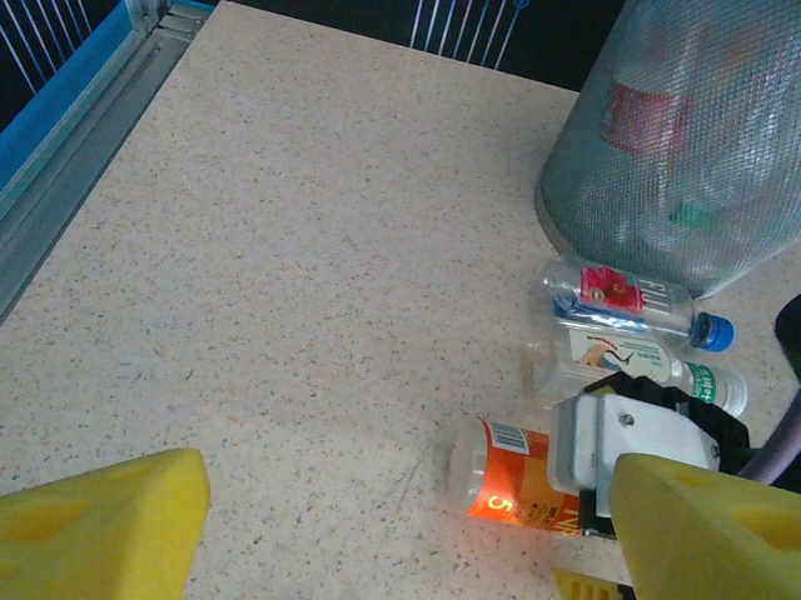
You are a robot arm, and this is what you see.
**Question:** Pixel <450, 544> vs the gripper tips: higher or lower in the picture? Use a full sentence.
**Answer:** In the picture, pixel <450, 544> appears lower than the gripper tips.

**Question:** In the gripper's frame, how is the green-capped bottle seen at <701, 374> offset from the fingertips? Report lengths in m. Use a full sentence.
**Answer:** The hand-frame displacement from the fingertips to the green-capped bottle seen at <701, 374> is 0.219 metres to the right, 0.140 metres down and 0.232 metres forward.

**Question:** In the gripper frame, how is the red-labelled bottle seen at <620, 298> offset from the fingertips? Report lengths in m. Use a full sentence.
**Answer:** The hand-frame displacement from the fingertips to the red-labelled bottle seen at <620, 298> is 0.164 metres to the right, 0.097 metres down and 0.271 metres forward.

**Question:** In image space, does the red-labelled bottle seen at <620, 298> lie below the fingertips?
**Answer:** No.

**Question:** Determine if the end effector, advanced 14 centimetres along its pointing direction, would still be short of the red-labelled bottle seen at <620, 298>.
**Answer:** Yes

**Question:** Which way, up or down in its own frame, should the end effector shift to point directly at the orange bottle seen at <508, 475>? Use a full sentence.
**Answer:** In the gripper's frame, the vertical direction toward the orange bottle seen at <508, 475> is down.

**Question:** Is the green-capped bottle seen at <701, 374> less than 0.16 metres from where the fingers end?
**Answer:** No

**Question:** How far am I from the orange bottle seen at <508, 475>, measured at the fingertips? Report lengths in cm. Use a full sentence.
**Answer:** The Euclidean distance from the gripper fingertips to the orange bottle seen at <508, 475> is 20.7 centimetres.

